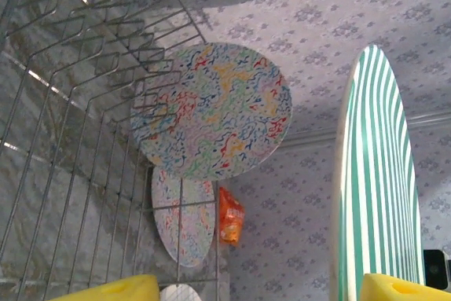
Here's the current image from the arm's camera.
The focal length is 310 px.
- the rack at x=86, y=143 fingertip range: 37.3 centimeters
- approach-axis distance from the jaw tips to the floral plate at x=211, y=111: 41.2 centimeters
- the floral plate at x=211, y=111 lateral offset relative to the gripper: 7.5 centimeters to the left
